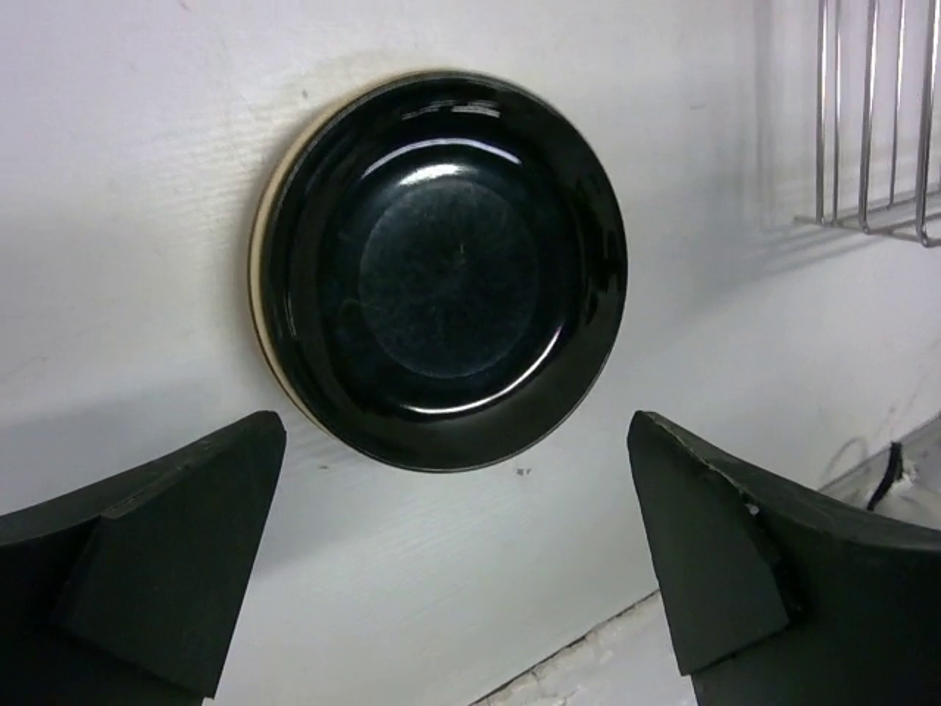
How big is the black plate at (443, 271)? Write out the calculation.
Actual size ≈ 14.3 cm
Edges: (438, 72), (438, 469)
Size in the image = 469 - 72 = 397 px
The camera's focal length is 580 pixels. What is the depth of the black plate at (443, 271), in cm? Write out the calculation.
Distance from the camera = focal length * actual size / size in the image = 580 * 14.3 / 397 = 20.9 cm
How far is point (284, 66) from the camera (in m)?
0.194
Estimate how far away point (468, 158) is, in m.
0.215
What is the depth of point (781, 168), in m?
0.323
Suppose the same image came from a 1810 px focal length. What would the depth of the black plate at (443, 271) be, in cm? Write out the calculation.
Distance from the camera = focal length * actual size / size in the image = 1810 * 14.3 / 397 = 65.2 cm
